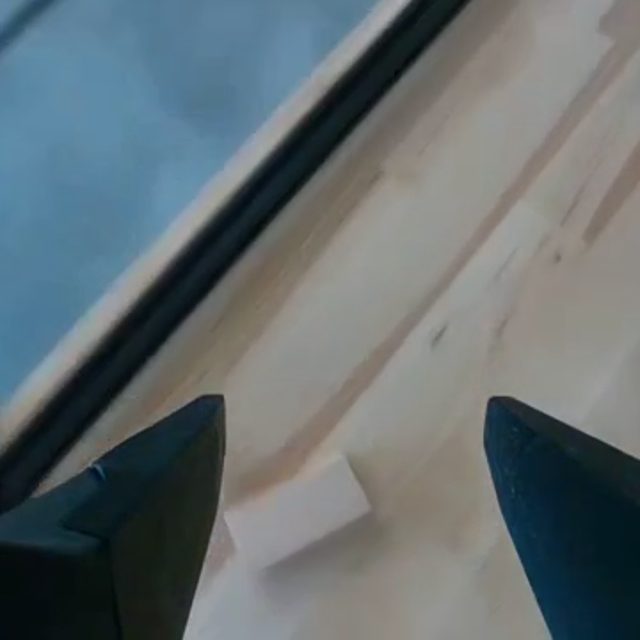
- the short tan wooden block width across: 1.2 in
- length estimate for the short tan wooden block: 2.4 in
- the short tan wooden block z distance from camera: 10.1 in
